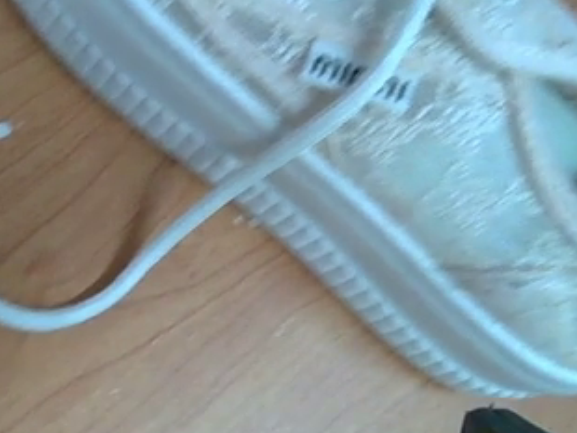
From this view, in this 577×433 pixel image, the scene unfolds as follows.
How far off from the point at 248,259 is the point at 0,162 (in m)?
0.075

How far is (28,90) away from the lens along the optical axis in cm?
19.1

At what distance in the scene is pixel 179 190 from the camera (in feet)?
0.680

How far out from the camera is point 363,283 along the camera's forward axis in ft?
0.684

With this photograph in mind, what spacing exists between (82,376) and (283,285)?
6.4cm

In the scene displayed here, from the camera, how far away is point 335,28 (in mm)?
169

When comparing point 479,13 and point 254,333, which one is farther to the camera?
point 254,333

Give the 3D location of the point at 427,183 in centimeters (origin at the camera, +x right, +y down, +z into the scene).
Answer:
(3.1, -0.8, 17.4)

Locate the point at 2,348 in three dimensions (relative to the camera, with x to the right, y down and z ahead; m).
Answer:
(-0.074, 0.034, 0.180)

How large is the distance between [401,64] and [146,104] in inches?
2.59

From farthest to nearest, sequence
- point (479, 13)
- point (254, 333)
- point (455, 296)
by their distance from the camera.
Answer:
point (254, 333), point (455, 296), point (479, 13)

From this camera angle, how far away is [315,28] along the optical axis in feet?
0.553

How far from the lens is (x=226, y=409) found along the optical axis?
205mm

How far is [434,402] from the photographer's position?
0.235m

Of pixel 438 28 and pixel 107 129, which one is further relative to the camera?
pixel 107 129

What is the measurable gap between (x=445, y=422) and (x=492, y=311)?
0.062 meters

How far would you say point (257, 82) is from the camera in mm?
171

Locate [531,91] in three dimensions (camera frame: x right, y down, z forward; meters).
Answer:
(0.053, -0.028, 0.171)

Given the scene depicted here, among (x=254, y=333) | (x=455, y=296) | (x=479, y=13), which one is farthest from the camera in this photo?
(x=254, y=333)

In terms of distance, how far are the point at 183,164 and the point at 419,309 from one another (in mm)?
76

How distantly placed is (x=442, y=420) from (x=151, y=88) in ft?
0.445

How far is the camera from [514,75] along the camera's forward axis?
16.9 centimetres

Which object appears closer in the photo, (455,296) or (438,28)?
(438,28)
